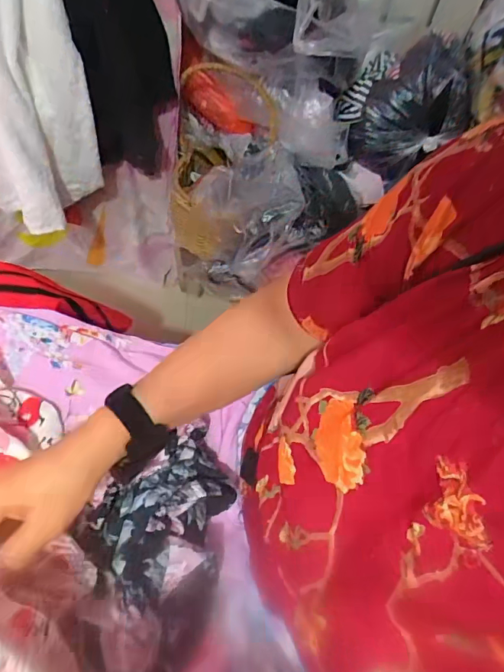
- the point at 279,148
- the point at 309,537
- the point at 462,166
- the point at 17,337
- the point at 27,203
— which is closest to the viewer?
the point at 462,166

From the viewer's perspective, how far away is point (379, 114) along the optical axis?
0.773 m

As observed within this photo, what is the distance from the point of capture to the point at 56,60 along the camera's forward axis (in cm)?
57.0

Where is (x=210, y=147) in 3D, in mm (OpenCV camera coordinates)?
(-80, -363, 843)

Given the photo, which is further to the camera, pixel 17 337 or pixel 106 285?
pixel 106 285

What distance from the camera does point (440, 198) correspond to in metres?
0.249

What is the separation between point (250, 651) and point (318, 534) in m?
0.191

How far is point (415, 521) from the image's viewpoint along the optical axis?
0.260 metres

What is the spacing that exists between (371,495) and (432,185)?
202 mm

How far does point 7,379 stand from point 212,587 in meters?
0.330

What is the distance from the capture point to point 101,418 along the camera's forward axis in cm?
36.3

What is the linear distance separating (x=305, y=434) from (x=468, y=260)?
17.8 cm

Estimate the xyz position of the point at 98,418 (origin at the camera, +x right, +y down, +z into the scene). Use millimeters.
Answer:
(-127, 68, 364)

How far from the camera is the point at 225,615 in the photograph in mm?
442

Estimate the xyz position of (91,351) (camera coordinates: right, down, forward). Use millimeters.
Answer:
(-210, 20, 575)

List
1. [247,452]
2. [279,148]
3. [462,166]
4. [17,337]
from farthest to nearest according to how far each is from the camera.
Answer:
[279,148] > [17,337] > [247,452] > [462,166]

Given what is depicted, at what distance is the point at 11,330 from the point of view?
551 millimetres

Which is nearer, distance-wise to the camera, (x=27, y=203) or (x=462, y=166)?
(x=462, y=166)

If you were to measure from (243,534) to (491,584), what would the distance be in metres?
0.307

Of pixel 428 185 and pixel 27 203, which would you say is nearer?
pixel 428 185

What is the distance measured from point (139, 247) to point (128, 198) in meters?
0.168

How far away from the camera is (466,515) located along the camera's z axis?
228mm

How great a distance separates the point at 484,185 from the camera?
23.3 centimetres
